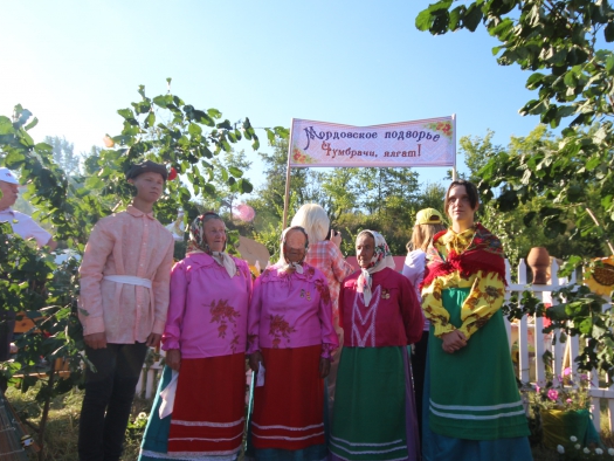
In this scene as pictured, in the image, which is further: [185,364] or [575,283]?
[185,364]

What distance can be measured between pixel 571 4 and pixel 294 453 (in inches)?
107

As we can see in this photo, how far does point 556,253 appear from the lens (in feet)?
44.8

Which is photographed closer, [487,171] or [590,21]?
[590,21]

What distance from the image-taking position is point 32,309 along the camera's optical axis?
9.08 feet

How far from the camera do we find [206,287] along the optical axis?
311cm

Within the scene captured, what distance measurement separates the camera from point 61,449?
11.8 ft

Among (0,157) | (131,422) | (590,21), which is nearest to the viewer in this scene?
(590,21)

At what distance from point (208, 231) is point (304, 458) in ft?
4.98

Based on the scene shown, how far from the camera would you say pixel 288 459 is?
121 inches

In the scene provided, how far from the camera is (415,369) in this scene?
356 cm

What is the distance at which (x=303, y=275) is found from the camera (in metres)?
3.25

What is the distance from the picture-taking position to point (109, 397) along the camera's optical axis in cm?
291

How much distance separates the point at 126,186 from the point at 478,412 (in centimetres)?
249

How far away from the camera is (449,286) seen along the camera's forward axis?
9.12ft

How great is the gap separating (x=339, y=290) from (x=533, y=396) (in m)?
1.88

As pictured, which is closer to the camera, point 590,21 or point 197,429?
point 590,21

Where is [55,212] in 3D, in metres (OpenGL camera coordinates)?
(-1.47, 0.10, -3.12)

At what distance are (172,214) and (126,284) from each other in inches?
35.7

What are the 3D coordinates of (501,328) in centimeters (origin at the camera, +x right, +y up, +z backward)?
(104, -52, -268)

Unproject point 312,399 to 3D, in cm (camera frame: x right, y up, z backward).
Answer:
(4, -105, -315)

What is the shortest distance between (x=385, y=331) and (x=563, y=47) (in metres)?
1.76

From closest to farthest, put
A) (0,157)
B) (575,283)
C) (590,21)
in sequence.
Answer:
(590,21), (575,283), (0,157)
